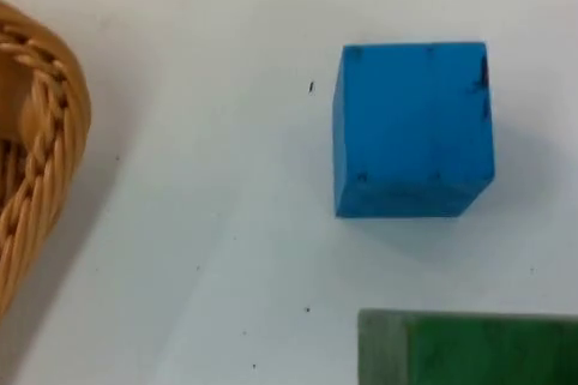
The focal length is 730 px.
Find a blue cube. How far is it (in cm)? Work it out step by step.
Pixel: (410, 110)
Opposite edges: (414, 44), (414, 216)
Apparent size = 216 − 44 = 172 px
True size ≈ 6.4 cm
Distance = focal length × true size ÷ apparent size = 730 × 6.4 ÷ 172 = 27.2 cm
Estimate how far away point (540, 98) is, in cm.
30.1
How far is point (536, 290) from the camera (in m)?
0.28
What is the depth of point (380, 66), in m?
0.25
